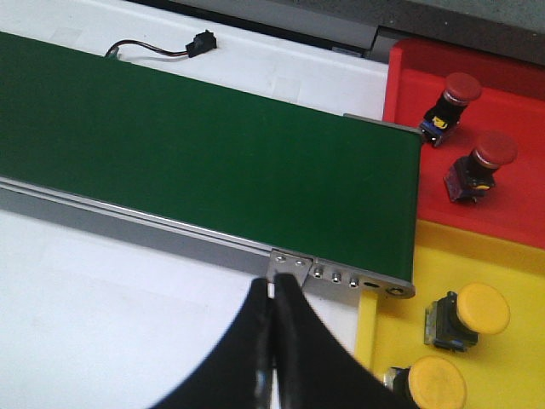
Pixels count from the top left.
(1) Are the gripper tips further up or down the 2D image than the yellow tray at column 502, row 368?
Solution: up
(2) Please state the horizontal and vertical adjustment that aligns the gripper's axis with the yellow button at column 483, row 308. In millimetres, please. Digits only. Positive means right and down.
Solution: +150, +114
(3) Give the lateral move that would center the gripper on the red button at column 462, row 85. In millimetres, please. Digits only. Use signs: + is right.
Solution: +188
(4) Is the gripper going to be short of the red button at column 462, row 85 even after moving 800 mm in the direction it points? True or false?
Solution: false
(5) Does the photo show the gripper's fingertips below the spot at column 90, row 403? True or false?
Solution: false
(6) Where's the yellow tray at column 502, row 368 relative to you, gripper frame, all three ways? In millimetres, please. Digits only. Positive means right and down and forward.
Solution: +193, +193, +188
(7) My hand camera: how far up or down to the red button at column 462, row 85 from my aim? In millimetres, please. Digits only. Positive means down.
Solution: -25
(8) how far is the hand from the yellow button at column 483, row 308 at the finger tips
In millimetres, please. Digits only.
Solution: 248
